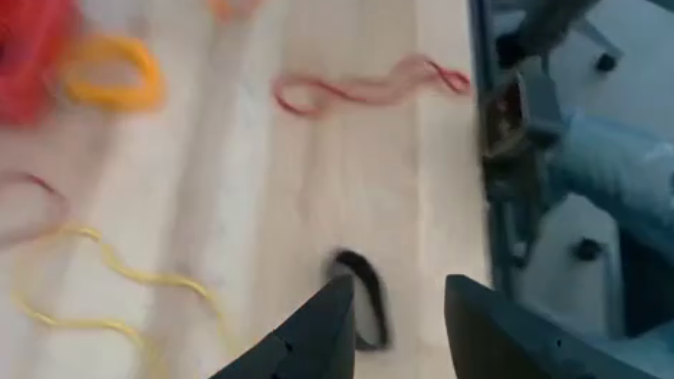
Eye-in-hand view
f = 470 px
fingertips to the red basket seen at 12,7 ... 11.0 in
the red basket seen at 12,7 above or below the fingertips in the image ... above
